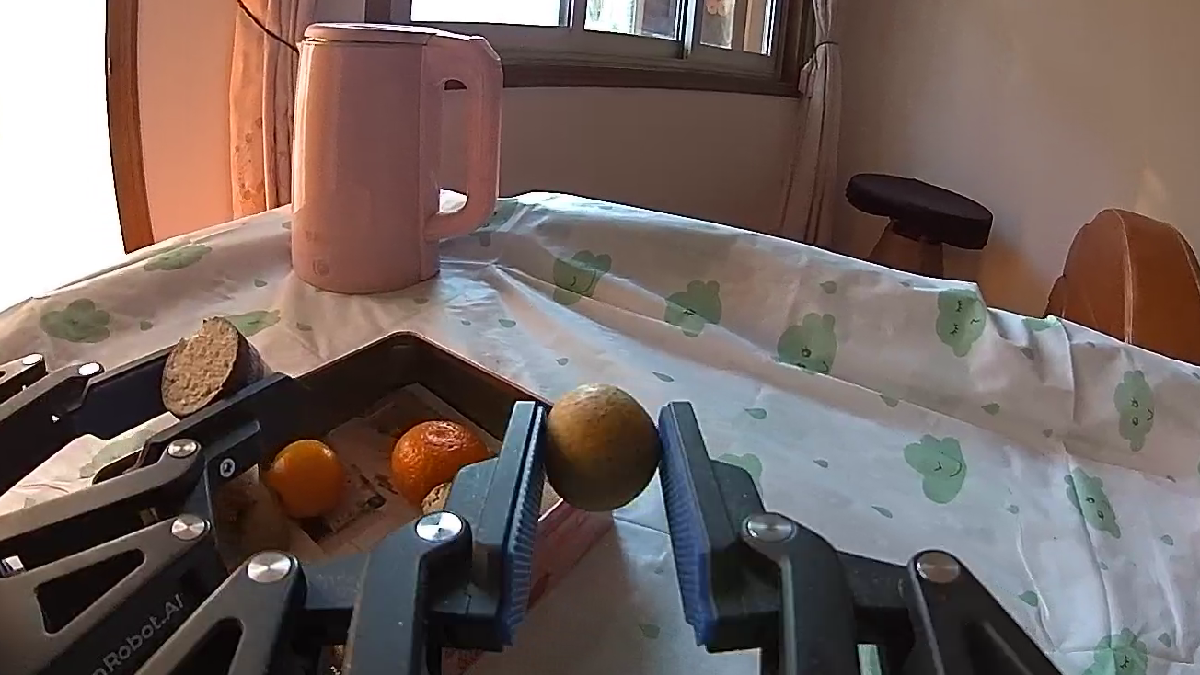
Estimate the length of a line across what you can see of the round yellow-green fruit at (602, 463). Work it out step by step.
Actual size ≈ 2.7 cm
Endpoints: (602, 384), (602, 512)
Size in the image = 512 - 384 = 128 px
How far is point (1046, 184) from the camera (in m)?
1.748
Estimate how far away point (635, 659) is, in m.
0.178
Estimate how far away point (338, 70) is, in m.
0.380
